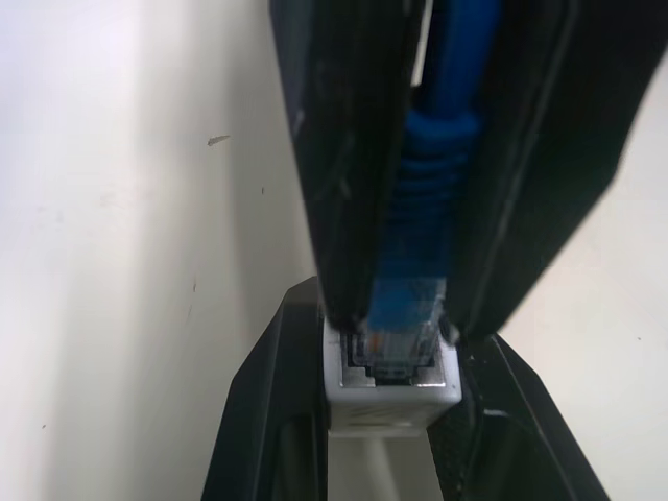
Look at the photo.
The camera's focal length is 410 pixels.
depth reading for the white coupler seen at (390,392) ... 6.2 centimeters
range to the spot at (53,311) ... 10.0 centimeters
distance from camera to the spot at (168,367) ... 9.6 centimeters
the spot at (149,363)/the spot at (527,403) farther from lens ... The spot at (149,363)
which farther the spot at (447,360) or the spot at (167,130) ... The spot at (167,130)
